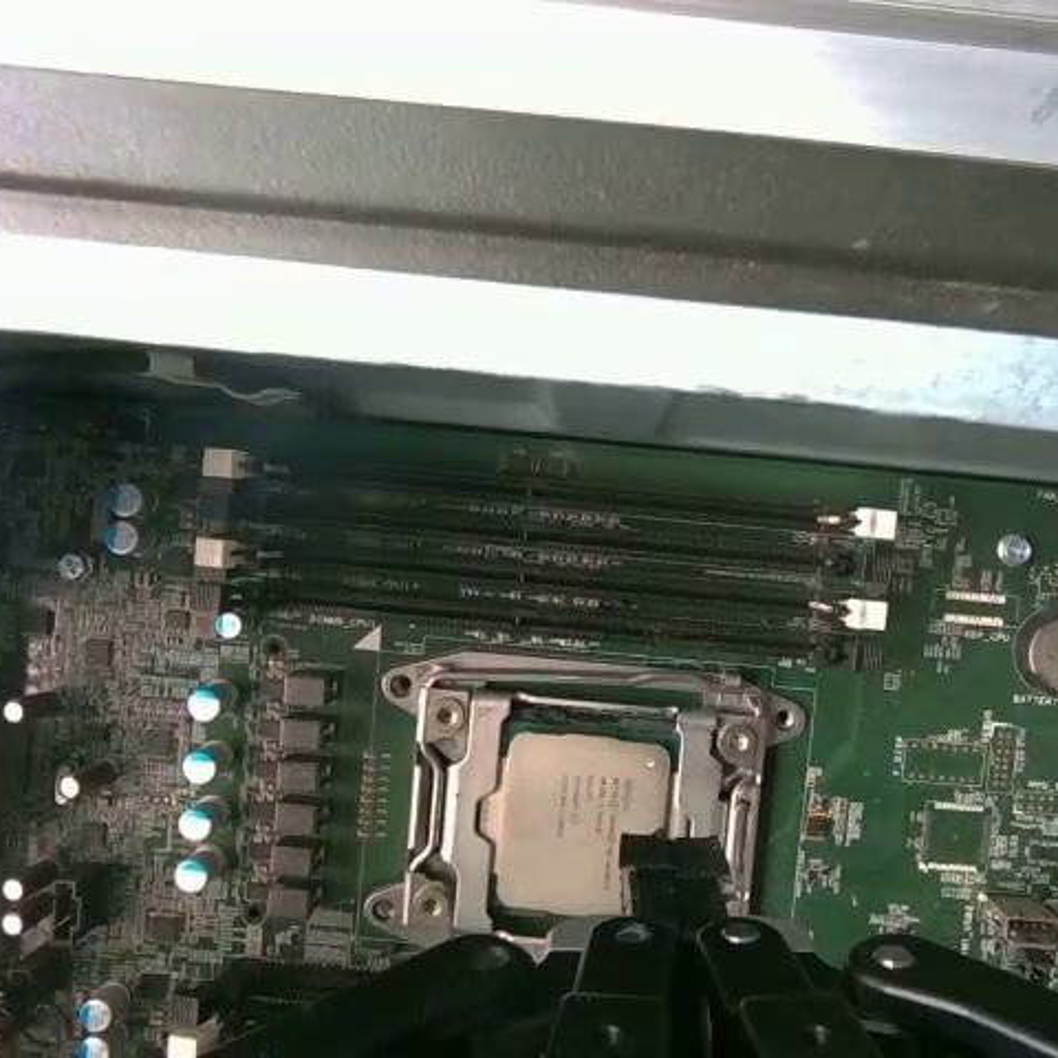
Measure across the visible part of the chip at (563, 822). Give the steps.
Physical size ≈ 4.2 cm
Edges: (483, 815), (654, 832)
Apparent size = √((654 - 483)² + (832 - 815)²) = 172 px
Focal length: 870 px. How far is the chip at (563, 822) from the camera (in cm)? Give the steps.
Depth = focal length × physical size / apparent size = 870 × 4.2 / 172 = 21.2 cm
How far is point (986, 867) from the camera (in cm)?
22.0
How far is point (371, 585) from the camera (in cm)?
21.5
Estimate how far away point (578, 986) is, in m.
0.098
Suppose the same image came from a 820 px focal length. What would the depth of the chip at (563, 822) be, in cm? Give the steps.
Depth = focal length × physical size / apparent size = 820 × 4.2 / 172 = 20.0 cm
